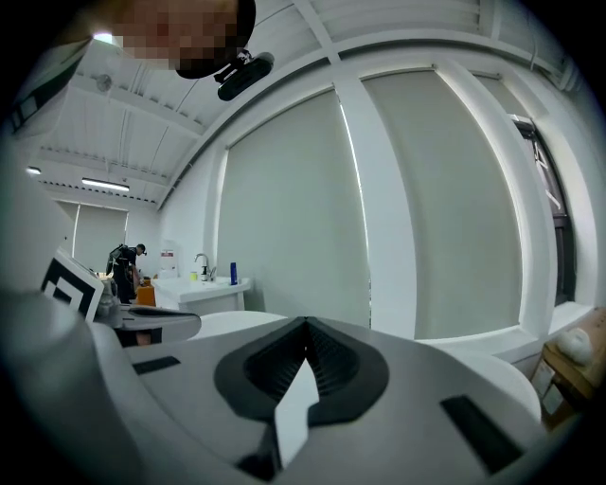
(1) Identify the one closer to the camera: the surface at column 260, row 250 or the surface at column 171, row 260. Use a full sentence.
Solution: Weighing the surface at column 260, row 250 against the surface at column 171, row 260 for camera distance, the nearer is the surface at column 260, row 250.
(2) I want to know how far the surface at column 346, row 215 is from the camera. Answer in cm. Use a full sentence.
Solution: Looking through the camera, the surface at column 346, row 215 is about 86.0 cm away.
(3) Compute the depth difference, the surface at column 359, row 213 minus the surface at column 383, row 312. Answer in cm. Use a full sentence.
Solution: In this image, the surface at column 359, row 213 is behind the surface at column 383, row 312 by roughly 24.8 cm.
(4) What's the distance from my viewpoint to the surface at column 410, row 187, in cm? Use a full sentence.
Solution: The distance from the camera to the surface at column 410, row 187 is 67.5 cm.
(5) Compute the depth of the surface at column 405, row 131 in camera coordinates. Answer in cm. Use a full sentence.
Solution: The depth at the surface at column 405, row 131 is 67.2 cm.
